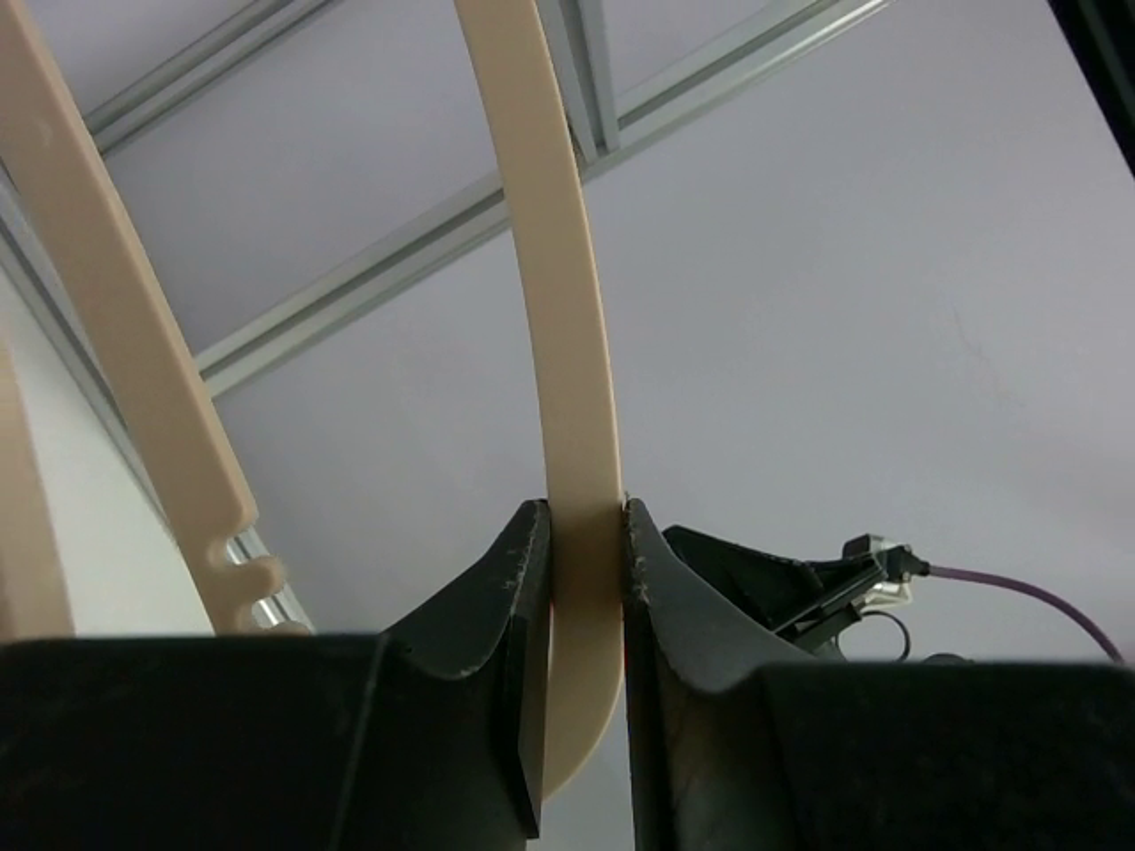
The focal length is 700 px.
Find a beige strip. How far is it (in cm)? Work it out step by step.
Position in the image: (77, 211)
Edge pixels: (87, 332), (163, 297)
Size in pixels = sqrt((163 - 87)^2 + (332 - 297)^2) = 84 px
Actual size ≈ 1.4 cm
Distance = focal length * actual size / size in pixels = 700 * 1.4 / 84 = 11.7 cm
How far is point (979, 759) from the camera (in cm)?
3.0
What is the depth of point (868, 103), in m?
0.662
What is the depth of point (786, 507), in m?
0.728
